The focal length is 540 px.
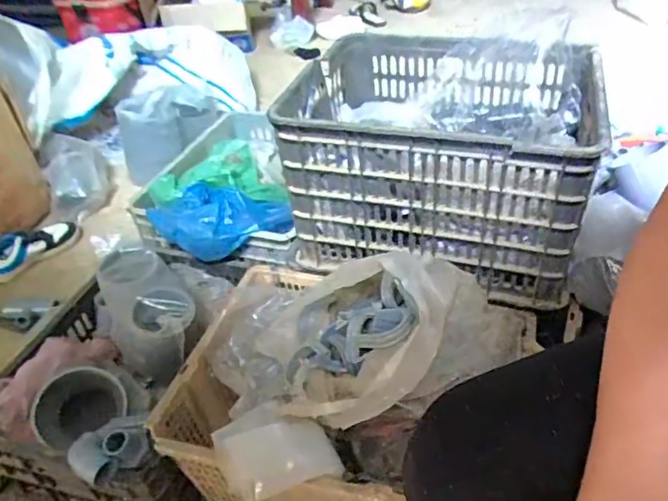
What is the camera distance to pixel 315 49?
104.31 inches

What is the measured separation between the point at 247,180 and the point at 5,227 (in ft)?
2.070

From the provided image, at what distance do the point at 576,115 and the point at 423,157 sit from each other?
35.7 centimetres

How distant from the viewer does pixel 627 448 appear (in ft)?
0.979

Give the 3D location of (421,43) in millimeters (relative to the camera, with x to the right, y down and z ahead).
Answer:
(157, -368, 949)

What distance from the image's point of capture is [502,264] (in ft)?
2.536

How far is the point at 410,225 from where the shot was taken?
2.570ft

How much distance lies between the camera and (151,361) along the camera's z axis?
914mm

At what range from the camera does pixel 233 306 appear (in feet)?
2.804

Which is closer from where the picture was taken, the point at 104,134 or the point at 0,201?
the point at 0,201

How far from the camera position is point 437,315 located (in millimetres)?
662

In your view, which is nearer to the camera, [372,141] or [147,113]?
[372,141]

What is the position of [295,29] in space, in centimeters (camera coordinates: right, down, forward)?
(-18.4, -108.4, 266.2)

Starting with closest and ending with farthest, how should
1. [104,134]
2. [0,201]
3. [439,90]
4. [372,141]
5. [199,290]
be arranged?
[372,141] → [439,90] → [199,290] → [0,201] → [104,134]

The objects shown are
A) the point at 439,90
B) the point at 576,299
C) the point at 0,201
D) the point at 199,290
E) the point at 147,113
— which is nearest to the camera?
the point at 576,299

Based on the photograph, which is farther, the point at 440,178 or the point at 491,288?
the point at 491,288

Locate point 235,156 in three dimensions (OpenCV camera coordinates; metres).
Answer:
(-0.226, -0.216, 1.259)

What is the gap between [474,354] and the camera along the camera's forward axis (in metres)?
0.692

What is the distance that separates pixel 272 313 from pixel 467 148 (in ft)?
1.345

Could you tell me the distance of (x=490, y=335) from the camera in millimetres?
703

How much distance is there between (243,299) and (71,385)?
0.894 feet

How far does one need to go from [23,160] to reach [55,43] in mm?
511

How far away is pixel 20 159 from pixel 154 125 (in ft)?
1.109
